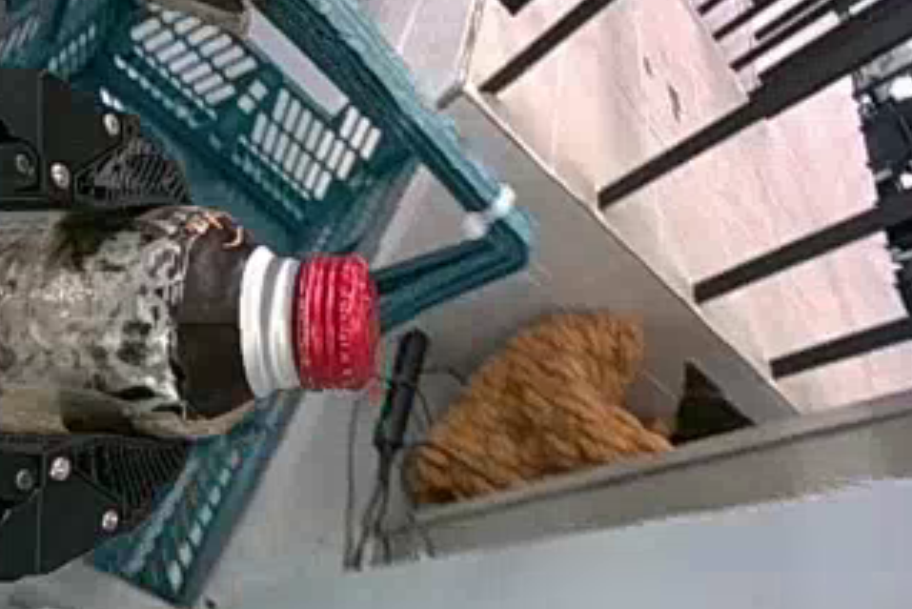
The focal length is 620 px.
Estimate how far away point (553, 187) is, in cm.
94.7
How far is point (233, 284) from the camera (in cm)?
13.8
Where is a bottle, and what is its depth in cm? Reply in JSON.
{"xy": [70, 321], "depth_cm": 13.6}
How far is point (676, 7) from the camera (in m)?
2.103
